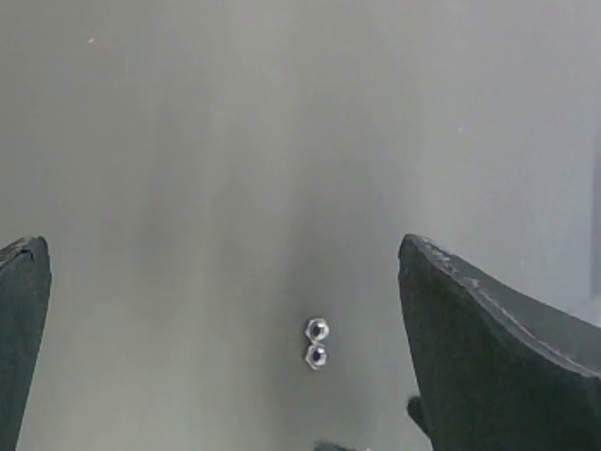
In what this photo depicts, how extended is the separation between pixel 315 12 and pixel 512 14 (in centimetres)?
15.8

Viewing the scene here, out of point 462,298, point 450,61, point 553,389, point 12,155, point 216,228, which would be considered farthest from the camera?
point 450,61

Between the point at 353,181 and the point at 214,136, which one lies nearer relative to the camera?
the point at 214,136

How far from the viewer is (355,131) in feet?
1.392

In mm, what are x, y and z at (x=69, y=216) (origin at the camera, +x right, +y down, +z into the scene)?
(-122, -5, 344)

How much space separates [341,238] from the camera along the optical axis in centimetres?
41.4

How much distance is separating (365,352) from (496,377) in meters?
0.320

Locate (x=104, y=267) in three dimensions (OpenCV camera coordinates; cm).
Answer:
(-10.4, 2.2, 35.1)

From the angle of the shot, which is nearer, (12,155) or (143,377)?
(12,155)

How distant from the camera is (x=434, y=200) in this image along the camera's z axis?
0.446 metres

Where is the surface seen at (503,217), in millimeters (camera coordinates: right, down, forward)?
(134, -6, 469)

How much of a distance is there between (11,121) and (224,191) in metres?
0.123

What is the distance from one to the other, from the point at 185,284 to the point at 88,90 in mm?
119

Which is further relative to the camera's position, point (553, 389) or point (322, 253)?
point (322, 253)

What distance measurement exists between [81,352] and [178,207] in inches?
3.63

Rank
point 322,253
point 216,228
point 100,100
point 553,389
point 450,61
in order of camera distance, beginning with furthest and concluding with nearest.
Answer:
point 450,61
point 322,253
point 216,228
point 100,100
point 553,389

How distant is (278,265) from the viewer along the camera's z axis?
395 millimetres

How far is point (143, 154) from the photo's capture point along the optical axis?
364mm

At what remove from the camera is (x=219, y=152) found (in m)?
0.384

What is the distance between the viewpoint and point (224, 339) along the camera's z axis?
0.377 meters

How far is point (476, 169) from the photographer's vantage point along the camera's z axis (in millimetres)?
462

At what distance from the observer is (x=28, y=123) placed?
338 mm

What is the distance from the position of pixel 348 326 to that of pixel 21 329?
0.300m
